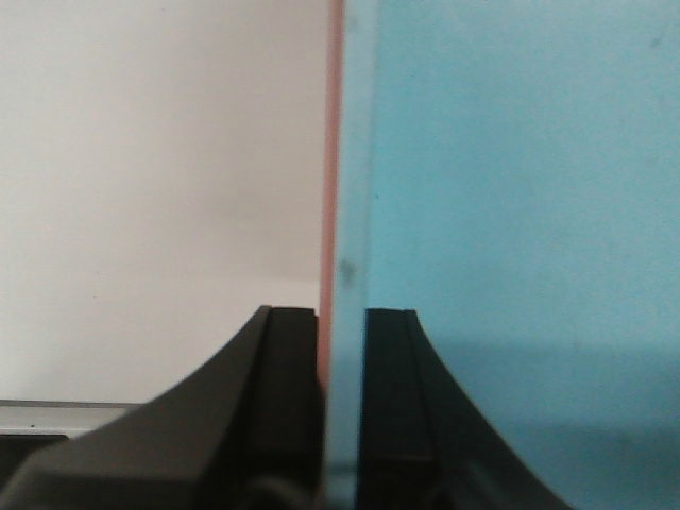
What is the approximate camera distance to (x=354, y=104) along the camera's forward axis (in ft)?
0.26

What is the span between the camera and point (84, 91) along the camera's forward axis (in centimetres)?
26.3

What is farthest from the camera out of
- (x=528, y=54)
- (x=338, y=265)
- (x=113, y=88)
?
(x=113, y=88)

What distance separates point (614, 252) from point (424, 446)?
15.1cm

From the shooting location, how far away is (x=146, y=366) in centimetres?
28.4

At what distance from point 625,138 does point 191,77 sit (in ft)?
0.64

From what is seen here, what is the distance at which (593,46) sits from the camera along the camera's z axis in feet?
0.60

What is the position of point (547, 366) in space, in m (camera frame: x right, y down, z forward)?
(0.079, 0.049, 0.191)

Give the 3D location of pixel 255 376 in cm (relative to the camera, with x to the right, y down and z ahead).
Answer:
(-1.2, 2.4, 8.7)

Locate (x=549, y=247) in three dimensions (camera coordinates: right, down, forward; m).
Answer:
(0.081, 0.006, 0.192)

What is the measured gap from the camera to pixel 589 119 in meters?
0.18

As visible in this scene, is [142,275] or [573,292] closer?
[573,292]

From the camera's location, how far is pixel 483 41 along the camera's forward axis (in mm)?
192

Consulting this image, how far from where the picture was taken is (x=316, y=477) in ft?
0.23

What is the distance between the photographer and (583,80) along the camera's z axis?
0.18 meters

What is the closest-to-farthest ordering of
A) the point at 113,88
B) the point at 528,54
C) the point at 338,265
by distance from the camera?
the point at 338,265
the point at 528,54
the point at 113,88

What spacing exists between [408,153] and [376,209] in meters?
0.03

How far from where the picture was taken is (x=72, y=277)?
27.7 centimetres

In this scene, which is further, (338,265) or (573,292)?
(573,292)

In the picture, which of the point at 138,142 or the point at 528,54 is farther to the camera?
the point at 138,142

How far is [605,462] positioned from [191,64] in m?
0.25

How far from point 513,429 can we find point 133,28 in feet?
0.81

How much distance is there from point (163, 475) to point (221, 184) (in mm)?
226
